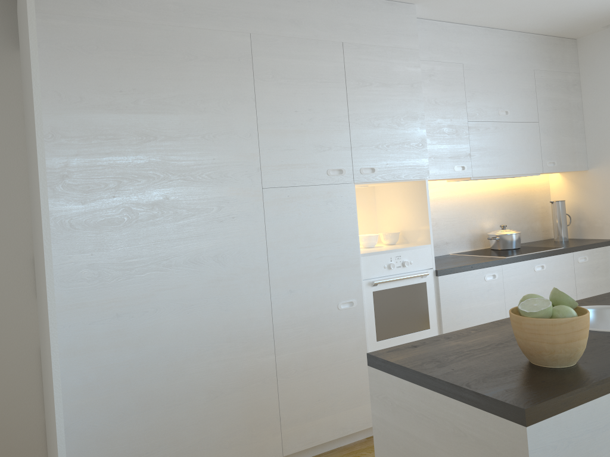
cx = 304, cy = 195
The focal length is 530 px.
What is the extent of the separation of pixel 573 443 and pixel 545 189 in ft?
13.3

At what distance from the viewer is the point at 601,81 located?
14.6 ft

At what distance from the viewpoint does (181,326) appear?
261 cm

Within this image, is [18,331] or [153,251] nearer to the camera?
[153,251]

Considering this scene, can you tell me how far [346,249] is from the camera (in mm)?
3105

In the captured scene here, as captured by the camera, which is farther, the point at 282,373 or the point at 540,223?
the point at 540,223

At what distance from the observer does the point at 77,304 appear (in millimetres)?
2386

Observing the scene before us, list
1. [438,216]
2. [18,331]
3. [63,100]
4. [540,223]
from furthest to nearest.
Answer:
[540,223] → [438,216] → [18,331] → [63,100]

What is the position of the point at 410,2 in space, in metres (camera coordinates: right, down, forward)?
(0.69, -1.26, 3.42)

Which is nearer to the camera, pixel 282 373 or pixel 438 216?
pixel 282 373

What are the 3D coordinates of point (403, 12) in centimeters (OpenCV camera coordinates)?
(64, -119, 341)

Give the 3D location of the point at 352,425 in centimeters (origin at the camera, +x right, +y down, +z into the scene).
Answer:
(28, 134, 306)

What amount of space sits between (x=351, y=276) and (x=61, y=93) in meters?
1.82

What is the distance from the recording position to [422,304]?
3.38 metres

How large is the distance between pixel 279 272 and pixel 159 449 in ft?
3.39

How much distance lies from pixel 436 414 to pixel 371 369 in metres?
0.29

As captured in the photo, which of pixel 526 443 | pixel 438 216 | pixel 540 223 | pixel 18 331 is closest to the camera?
pixel 526 443

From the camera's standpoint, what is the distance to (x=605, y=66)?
441cm

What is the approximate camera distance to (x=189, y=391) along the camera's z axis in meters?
2.61

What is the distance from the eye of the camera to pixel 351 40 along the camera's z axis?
320cm

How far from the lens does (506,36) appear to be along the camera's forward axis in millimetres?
4174

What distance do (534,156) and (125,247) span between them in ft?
10.7

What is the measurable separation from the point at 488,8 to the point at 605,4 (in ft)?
2.92
